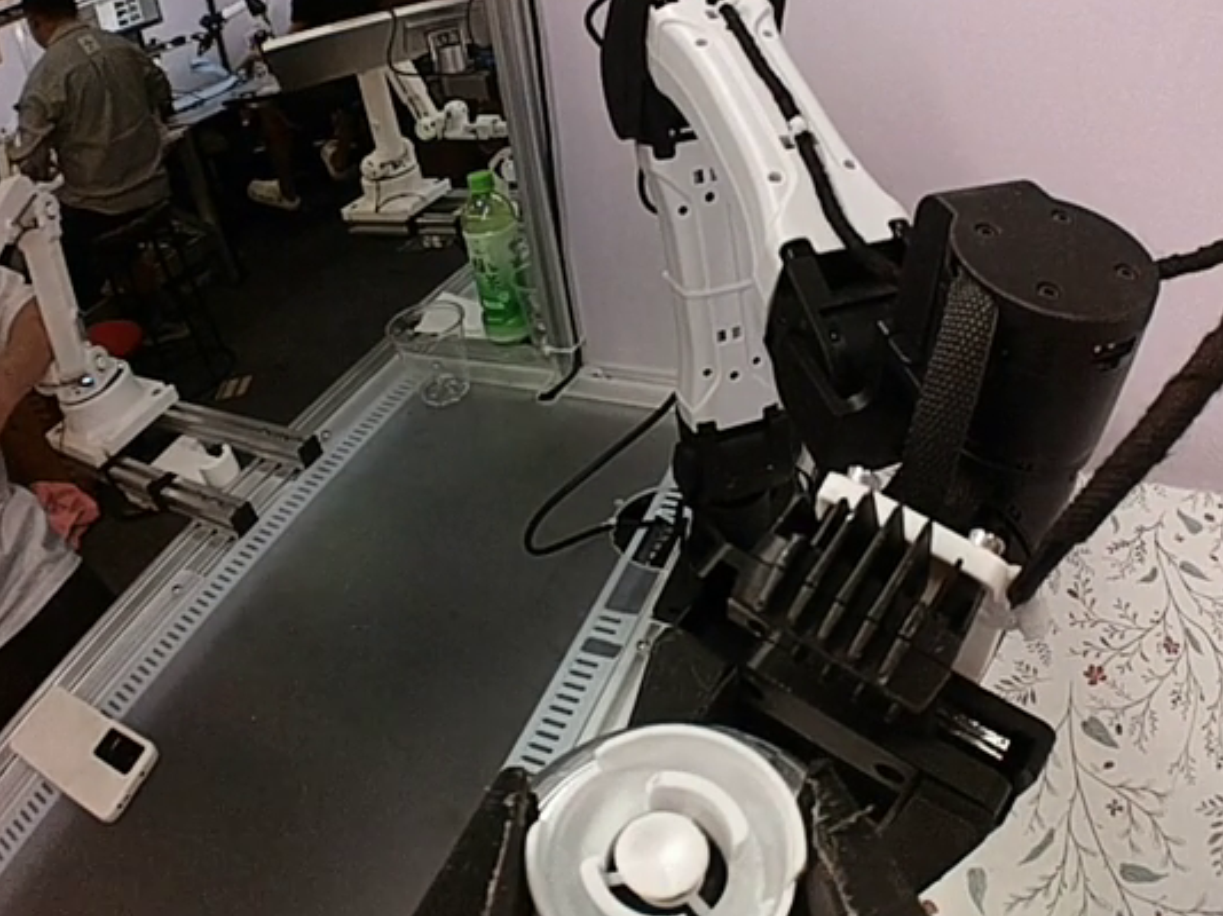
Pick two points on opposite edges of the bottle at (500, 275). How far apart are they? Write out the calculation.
Actual span ≈ 20.6 cm
Edge pixels: (480, 171), (514, 342)
Span in pixels = √((514 - 480)² + (342 - 171)²) = 174 px
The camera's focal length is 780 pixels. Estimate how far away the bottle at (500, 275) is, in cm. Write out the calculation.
Depth = focal length × actual span / span in pixels = 780 × 20.6 / 174 = 92.3 cm
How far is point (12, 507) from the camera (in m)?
0.785
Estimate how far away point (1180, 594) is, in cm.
53.1
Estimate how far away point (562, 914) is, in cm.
7.2
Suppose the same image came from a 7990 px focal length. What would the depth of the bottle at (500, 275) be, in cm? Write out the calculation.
Depth = focal length × actual span / span in pixels = 7990 × 20.6 / 174 = 945.9 cm
